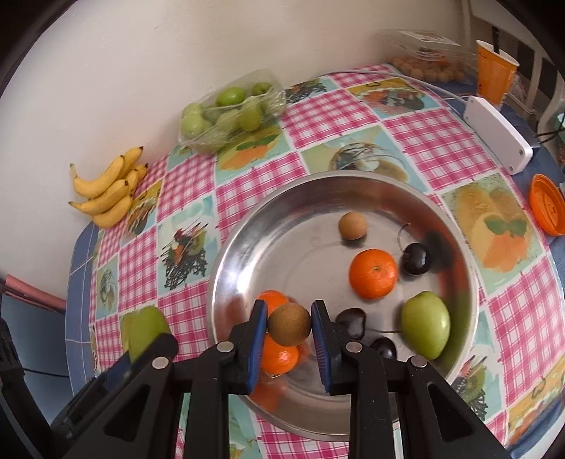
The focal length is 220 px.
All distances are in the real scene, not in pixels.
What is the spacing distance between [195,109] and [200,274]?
0.276 metres

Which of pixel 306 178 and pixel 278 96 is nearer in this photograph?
pixel 306 178

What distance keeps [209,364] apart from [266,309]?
0.053 m

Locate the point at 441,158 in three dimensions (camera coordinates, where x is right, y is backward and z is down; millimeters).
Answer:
(186, -194, -109)

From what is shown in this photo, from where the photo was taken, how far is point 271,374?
0.523ft

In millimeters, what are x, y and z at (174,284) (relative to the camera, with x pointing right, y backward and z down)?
(-149, -259, 47)

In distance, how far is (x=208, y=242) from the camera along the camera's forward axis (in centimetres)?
26.0

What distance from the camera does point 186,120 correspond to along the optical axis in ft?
0.923

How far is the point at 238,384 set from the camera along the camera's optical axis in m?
0.066

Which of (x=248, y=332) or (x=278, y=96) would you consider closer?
(x=248, y=332)

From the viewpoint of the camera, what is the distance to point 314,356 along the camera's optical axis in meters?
0.176

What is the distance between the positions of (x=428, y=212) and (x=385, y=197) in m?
0.044

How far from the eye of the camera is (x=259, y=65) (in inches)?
11.69

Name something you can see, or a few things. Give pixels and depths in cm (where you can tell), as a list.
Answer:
- green fruit (426,328): 12.4 cm
- bowl (470,268): 12.5 cm
- white box (498,131)
- small brown round fruit (290,324): 11.2 cm
- orange cup (494,71)
- tangerine (373,274): 15.1 cm

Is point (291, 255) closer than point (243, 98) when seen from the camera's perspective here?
Yes

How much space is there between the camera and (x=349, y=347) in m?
0.078

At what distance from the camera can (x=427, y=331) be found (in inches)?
4.86

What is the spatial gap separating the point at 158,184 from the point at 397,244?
0.423 m
